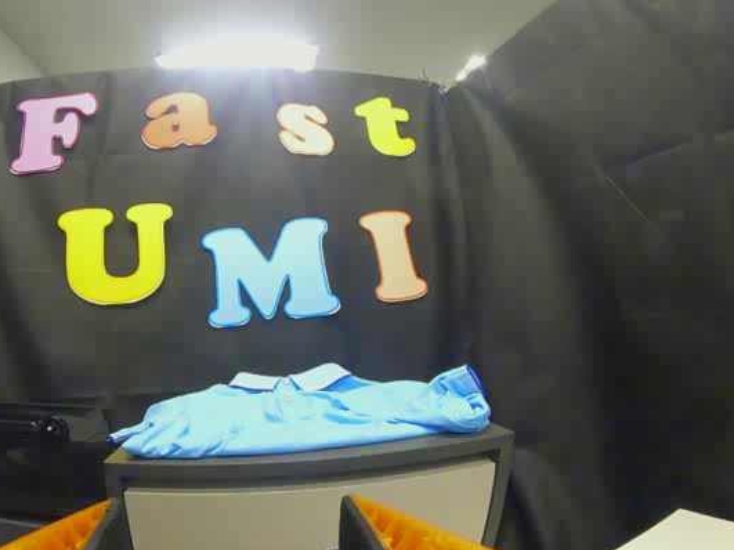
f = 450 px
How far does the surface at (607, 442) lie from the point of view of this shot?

35.0in

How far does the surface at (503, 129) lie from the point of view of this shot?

49.0in

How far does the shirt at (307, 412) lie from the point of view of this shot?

19.3in

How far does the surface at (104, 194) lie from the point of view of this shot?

43.1in

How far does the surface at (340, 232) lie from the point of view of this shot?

49.3in

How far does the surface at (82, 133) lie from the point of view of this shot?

43.4in

